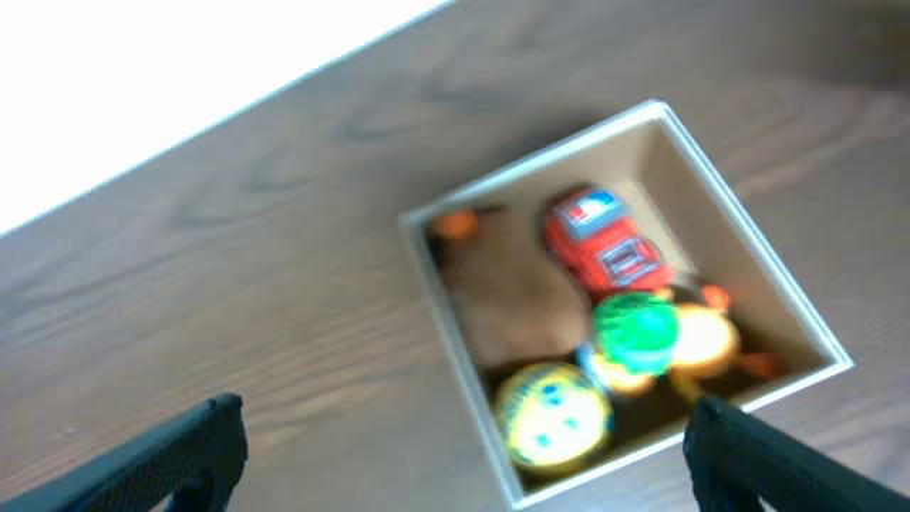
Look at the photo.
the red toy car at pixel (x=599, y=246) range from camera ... 12.1 inches
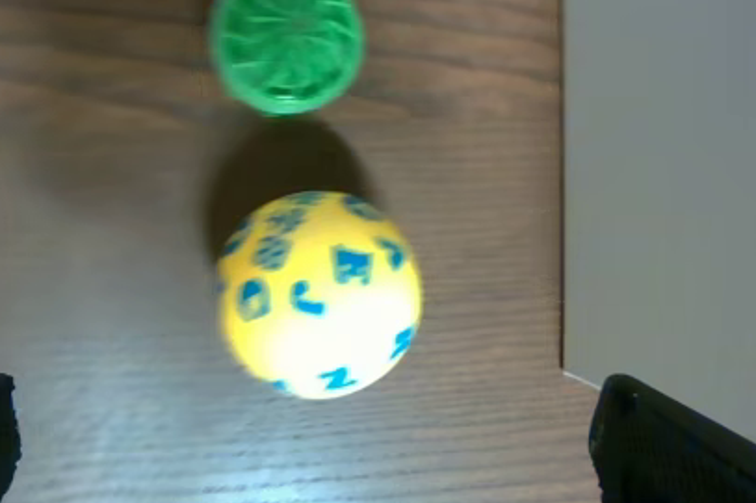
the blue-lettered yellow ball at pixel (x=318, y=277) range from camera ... 6.6 inches
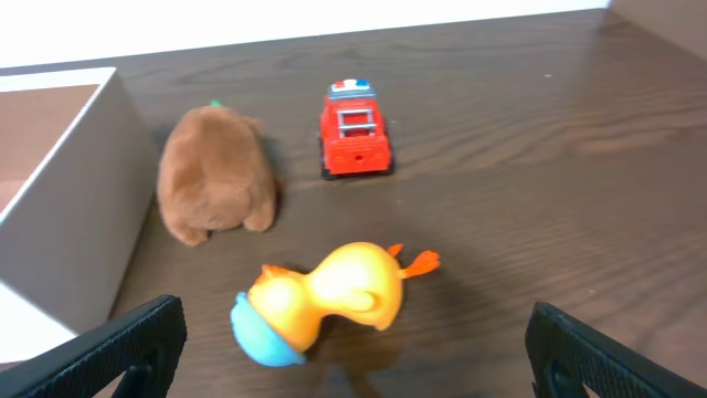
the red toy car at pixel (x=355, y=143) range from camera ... 11.3 inches
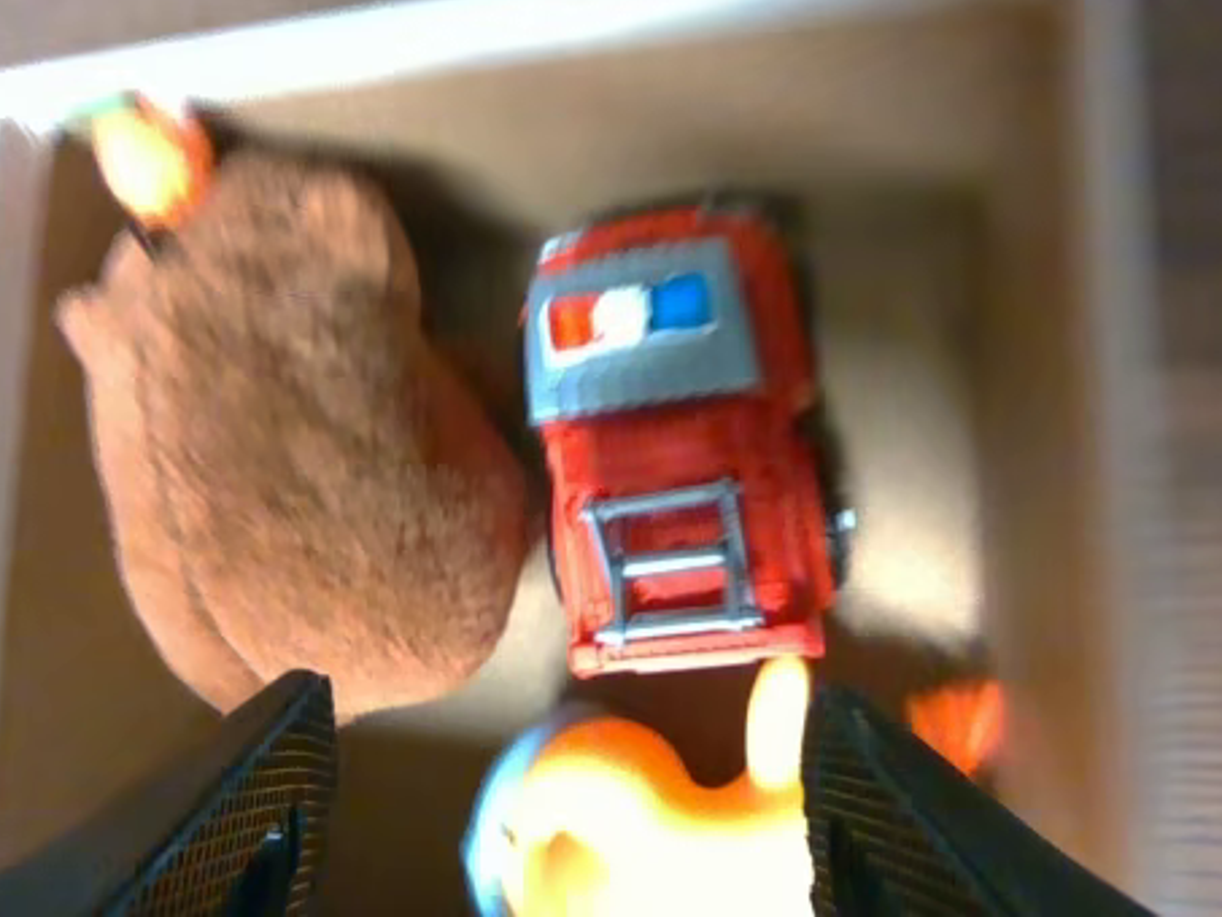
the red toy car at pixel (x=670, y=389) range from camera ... 5.6 inches
